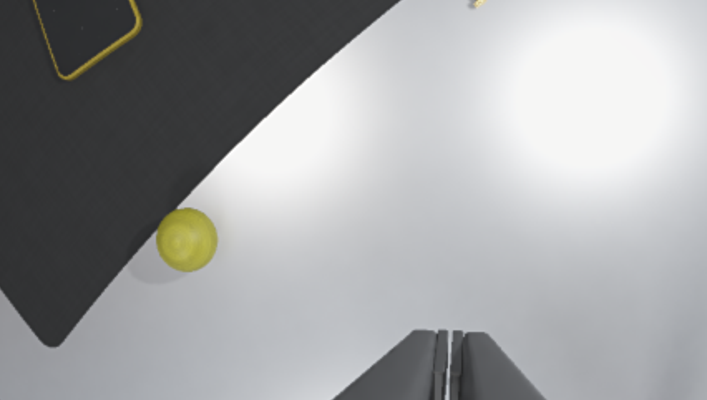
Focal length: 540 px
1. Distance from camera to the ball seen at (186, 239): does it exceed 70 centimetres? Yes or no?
no
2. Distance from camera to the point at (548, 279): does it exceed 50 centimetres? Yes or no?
no
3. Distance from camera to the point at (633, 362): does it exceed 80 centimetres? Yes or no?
no
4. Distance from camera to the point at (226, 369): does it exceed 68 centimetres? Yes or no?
no
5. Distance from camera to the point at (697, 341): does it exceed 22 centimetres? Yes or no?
yes
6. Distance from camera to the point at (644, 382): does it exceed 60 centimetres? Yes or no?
no
